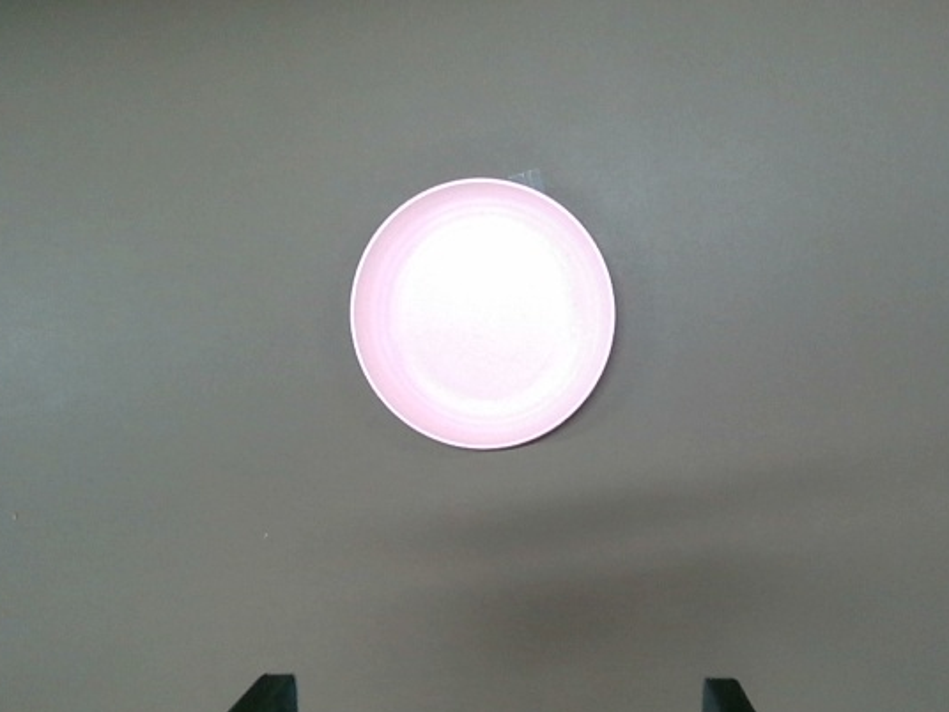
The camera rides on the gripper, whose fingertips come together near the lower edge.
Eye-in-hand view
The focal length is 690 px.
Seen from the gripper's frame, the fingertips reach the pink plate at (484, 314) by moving 0.037 m left, 0.120 m up and 0.367 m forward.
